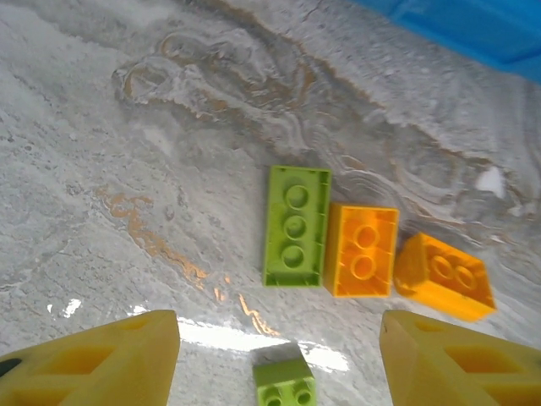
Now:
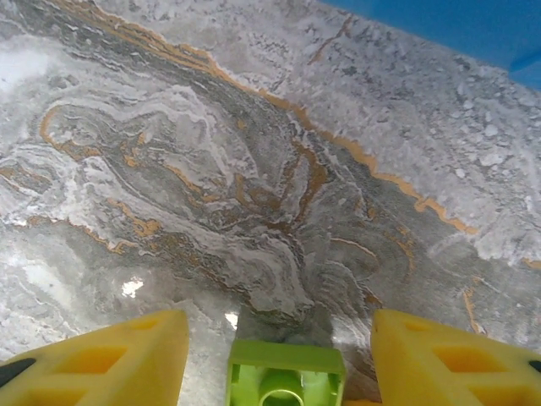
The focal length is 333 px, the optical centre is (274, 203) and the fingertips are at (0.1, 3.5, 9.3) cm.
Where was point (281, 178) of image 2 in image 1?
[290, 78]
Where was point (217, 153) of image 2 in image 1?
[258, 64]
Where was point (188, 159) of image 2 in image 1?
[242, 67]
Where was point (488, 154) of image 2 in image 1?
[387, 69]
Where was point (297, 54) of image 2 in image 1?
[296, 17]
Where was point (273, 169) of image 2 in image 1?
[286, 74]
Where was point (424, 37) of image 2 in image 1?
[354, 12]
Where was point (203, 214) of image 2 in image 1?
[250, 97]
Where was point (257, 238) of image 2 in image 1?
[278, 111]
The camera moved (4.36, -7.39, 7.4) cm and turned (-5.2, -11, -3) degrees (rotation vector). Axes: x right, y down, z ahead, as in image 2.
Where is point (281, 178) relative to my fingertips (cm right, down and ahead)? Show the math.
Same point in image 1: (290, 78)
Lens distortion: small
With the camera's turn undone = (290, 78) rotated by (5.2, 11, 3) degrees = (365, 40)
Shift in y = 40 - 178 = -138 px
Pixels from centre = 40 - 203 = -163 px
Depth = (focal length * move down - pixels from centre * move ahead) / shift = (333 * (-7.39) - (-163) * 7.4) / (-138) = (-2460.87 - (-1206.2)) / (-138) = -1254.67 / (-138) = 9.1 cm
Right of the camera = (x - centre x) * depth / focal length = (281 - 274) * 9.1 / 333 = 0.2 cm
Down from the camera = (y - centre y) * depth / focal length = (178 - 203) * 9.1 / 333 = -0.7 cm
Offset = (right, down, depth) - fingertips = (0.2, -0.7, 9.1) - (0.1, 3.5, 9.3) = (0.1, -4.2, -0.2) cm
Between the fingers? no
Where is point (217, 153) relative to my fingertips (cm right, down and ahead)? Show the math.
Same point in image 1: (258, 64)
Lens distortion: small
With the camera's turn undone = (258, 64) rotated by (5.2, 11, 3) degrees = (332, 26)
Shift in y = 26 - 153 = -127 px
Pixels from centre = 26 - 203 = -177 px
Depth = (focal length * move down - pixels from centre * move ahead) / shift = (333 * (-7.39) - (-177) * 7.4) / (-127) = (-2460.87 - (-1309.8)) / (-127) = -1151.07 / (-127) = 9.1 cm
Right of the camera = (x - centre x) * depth / focal length = (217 - 274) * 9.1 / 333 = -1.6 cm
Down from the camera = (y - centre y) * depth / focal length = (153 - 203) * 9.1 / 333 = -1.4 cm
Offset = (right, down, depth) - fingertips = (-1.6, -1.4, 9.1) - (0.1, 3.5, 9.3) = (-1.7, -4.9, -0.2) cm
Between the fingers? no
